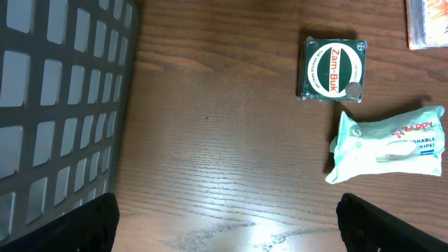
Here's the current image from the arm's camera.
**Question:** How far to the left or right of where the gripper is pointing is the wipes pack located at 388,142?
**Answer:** right by 6.4 inches

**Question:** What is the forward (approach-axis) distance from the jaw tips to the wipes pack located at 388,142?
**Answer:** 4.9 inches

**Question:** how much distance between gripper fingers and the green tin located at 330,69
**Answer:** 7.8 inches

